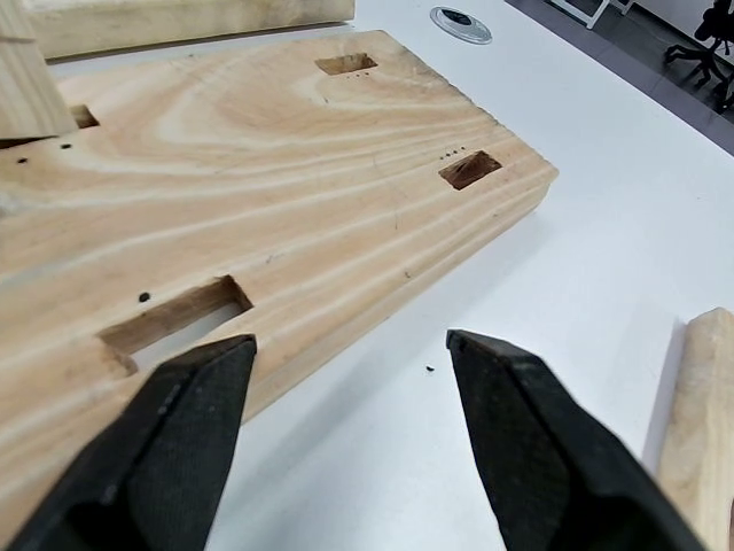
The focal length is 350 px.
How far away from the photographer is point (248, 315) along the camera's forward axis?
0.365 feet

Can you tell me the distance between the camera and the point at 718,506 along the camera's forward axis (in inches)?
5.09

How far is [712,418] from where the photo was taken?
151 millimetres

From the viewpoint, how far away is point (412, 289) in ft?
0.50

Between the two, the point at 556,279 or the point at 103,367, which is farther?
the point at 556,279

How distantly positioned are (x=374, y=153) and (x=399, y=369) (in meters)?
0.10

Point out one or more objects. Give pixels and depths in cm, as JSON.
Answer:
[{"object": "board", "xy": [287, 172], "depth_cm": 14.9}]

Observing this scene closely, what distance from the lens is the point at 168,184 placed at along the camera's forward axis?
130 mm

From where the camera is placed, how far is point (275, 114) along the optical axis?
0.17m

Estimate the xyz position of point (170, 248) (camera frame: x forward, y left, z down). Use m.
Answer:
(0.117, 0.064, -0.019)

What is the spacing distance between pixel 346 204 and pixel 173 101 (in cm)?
9.1

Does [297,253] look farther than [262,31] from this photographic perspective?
No

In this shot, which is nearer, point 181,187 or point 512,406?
point 512,406

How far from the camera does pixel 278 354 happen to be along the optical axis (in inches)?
4.23

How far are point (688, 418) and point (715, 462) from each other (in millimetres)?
23

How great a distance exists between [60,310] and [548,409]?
12.8 centimetres

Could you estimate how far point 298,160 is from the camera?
15.5 cm

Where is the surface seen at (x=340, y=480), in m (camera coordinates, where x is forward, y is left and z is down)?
(0.121, 0.008, 0.061)
